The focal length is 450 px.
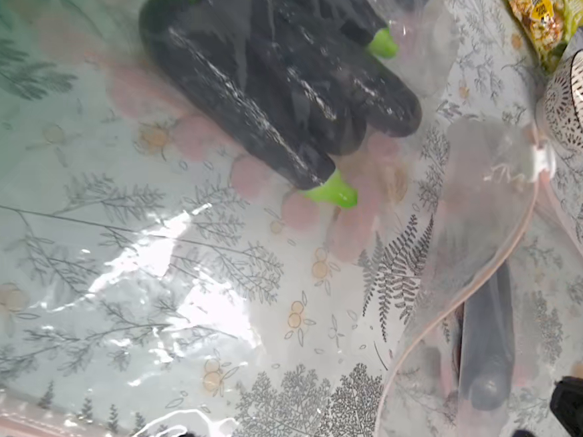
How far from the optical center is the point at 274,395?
288 mm

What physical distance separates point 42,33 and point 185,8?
0.238ft

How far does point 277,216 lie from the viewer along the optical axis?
30.4cm

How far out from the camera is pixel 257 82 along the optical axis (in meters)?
0.262

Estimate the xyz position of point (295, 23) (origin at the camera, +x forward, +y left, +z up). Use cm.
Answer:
(28.2, -0.4, 11.6)

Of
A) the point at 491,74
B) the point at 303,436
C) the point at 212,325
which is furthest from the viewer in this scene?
the point at 491,74

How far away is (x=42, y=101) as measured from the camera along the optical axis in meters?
0.242

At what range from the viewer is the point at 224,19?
0.838 feet

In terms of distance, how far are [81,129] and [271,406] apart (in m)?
0.184

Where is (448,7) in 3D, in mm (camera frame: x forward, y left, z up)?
(428, -159, 199)

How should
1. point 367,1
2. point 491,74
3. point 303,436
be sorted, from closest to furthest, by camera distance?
point 303,436 → point 367,1 → point 491,74

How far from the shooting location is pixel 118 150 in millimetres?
258

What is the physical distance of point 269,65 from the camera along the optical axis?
26.7 centimetres

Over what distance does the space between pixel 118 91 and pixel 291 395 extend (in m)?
0.199

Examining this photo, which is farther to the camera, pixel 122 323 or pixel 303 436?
pixel 303 436

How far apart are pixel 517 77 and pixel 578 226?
0.618 feet

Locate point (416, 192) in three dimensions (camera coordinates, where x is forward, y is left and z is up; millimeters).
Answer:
(376, -109, 21)

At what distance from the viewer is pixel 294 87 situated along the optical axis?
275 mm

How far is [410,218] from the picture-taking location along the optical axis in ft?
1.205

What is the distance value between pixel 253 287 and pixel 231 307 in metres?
0.018

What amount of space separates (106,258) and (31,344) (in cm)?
4.7

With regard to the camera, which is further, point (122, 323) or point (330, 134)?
point (330, 134)

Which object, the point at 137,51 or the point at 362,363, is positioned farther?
the point at 362,363
